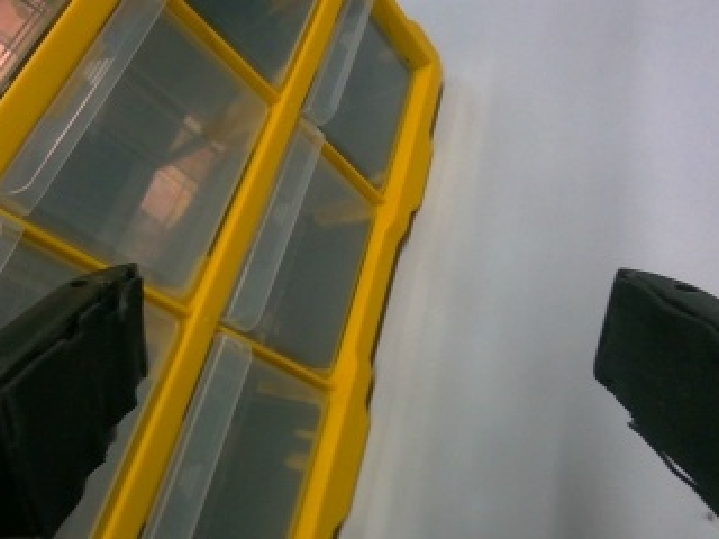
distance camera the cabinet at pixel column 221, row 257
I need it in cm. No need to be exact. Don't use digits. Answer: twenty-one centimetres
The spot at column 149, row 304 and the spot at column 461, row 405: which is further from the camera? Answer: the spot at column 461, row 405
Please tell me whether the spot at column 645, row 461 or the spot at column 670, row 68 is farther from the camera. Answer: the spot at column 670, row 68
